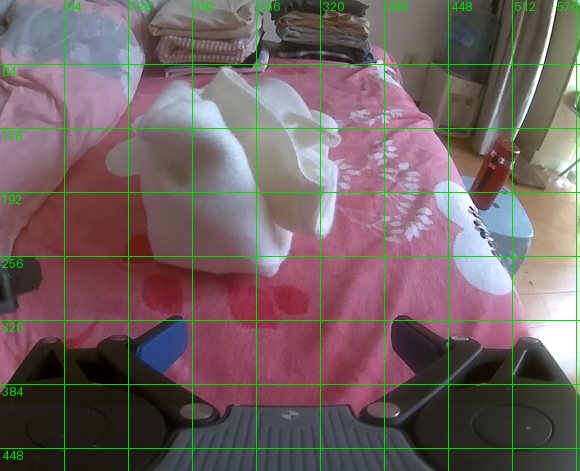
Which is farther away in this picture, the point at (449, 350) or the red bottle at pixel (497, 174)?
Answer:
The red bottle at pixel (497, 174) is the farther one.
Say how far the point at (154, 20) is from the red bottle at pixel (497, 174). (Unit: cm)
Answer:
~89.2 centimeters
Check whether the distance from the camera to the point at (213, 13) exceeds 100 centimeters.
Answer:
nope
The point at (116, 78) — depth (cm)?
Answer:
Maybe 51.7 centimeters.
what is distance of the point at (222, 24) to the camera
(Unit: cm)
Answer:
The camera is 60.2 centimeters from the point at (222, 24).
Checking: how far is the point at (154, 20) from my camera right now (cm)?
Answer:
Estimated at 57.5 centimeters.
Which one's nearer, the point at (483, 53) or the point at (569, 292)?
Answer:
The point at (569, 292) is the nearer one.
